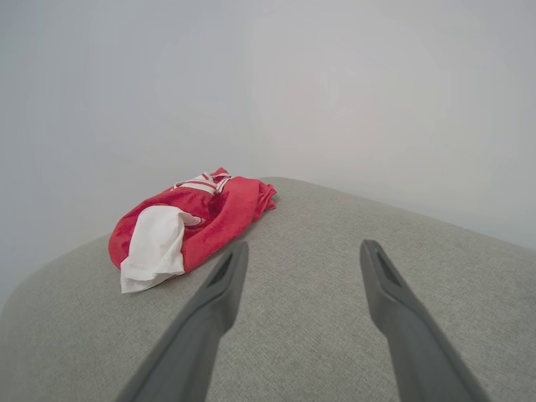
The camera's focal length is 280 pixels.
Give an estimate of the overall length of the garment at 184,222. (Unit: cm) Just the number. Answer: 22
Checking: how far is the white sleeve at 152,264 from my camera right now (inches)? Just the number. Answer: 12
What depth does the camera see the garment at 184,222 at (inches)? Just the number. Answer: 13
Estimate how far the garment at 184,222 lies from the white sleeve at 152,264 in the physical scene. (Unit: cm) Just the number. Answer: 6
